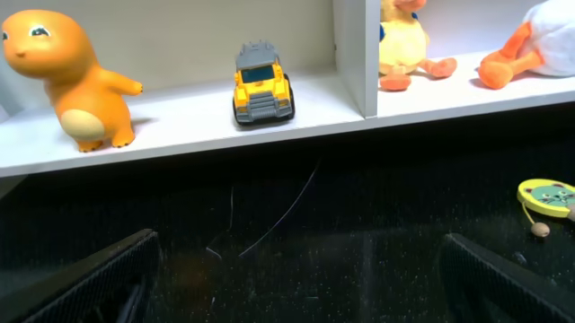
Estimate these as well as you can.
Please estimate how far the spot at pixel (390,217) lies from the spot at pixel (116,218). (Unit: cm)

~33.2 cm

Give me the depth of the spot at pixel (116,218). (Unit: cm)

~36.9 cm

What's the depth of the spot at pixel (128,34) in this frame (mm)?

~425 mm

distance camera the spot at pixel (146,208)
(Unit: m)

~0.376 m

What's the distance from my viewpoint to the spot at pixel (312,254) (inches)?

~11.1 in

